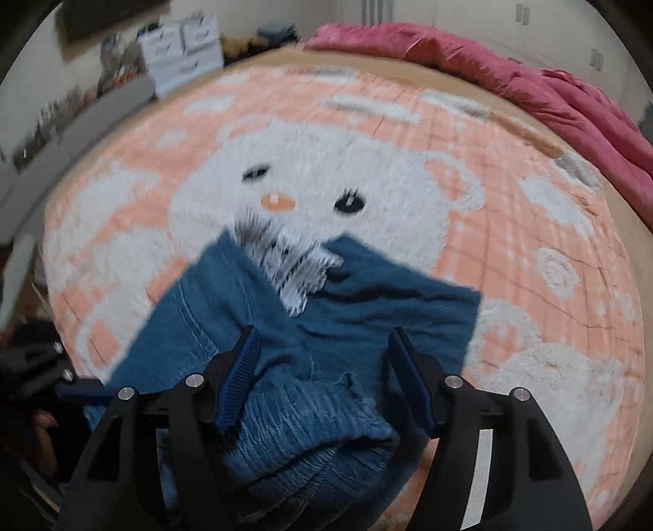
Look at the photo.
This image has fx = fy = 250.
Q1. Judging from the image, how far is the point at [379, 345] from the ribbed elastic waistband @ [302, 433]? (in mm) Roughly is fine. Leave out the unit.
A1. 68

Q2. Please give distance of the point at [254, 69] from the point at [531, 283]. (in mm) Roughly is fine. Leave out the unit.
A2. 815

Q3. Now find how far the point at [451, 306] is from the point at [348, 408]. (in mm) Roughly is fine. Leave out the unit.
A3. 80

